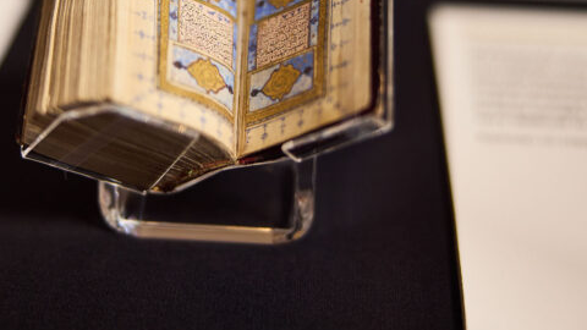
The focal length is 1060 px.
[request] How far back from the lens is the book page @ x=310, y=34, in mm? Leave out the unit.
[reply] 379
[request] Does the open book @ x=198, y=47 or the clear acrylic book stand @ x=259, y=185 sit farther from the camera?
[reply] clear acrylic book stand
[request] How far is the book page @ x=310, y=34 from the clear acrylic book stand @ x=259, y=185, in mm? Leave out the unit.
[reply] 83
